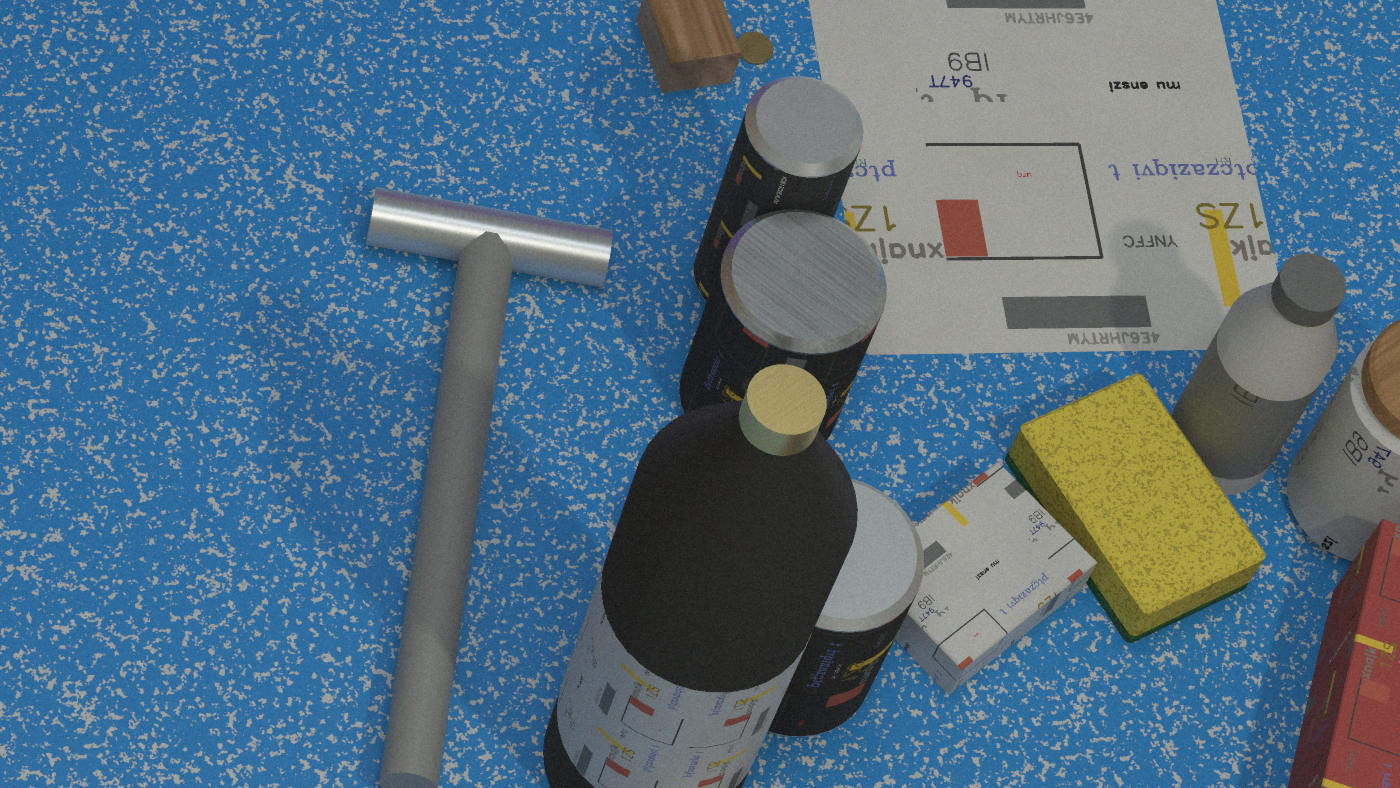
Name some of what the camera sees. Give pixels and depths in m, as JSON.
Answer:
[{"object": "block", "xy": [689, 42], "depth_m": 1.930}]

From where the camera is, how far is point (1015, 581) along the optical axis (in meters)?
1.814

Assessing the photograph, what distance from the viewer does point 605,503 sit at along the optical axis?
5.991 feet

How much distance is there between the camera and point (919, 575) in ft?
5.616

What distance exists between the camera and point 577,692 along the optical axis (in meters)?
1.681

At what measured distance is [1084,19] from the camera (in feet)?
6.610

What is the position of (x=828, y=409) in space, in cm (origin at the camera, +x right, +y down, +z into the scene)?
(5.7, 0.7, 181.6)

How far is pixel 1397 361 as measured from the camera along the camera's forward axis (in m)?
1.798

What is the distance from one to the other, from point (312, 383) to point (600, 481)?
0.448ft

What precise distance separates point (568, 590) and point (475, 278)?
152 mm

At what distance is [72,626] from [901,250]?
43.8 cm

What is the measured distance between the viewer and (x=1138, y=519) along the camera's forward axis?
72.26 inches

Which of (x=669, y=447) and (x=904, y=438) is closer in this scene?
(x=669, y=447)

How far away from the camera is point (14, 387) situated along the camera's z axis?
1801 mm

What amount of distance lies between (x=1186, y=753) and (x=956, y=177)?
1.021 ft

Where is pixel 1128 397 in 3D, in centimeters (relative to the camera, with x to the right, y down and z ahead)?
(19.6, 0.2, 186.8)

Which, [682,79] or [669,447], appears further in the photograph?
[682,79]

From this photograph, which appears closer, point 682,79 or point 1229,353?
point 1229,353
